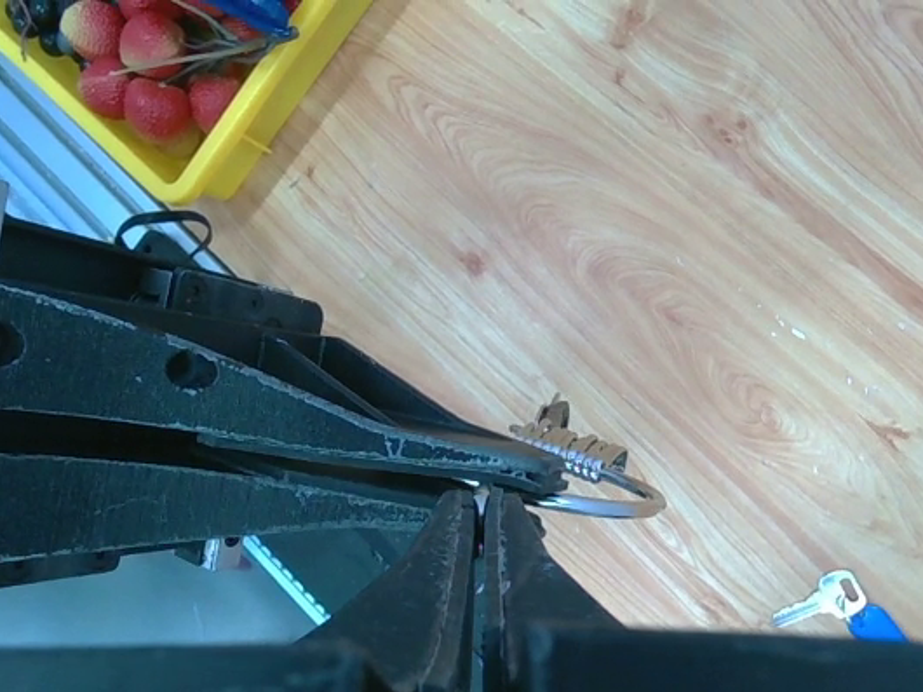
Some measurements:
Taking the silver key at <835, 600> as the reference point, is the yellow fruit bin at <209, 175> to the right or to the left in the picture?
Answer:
Left.
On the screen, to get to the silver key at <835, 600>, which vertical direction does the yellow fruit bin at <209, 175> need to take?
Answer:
Down.
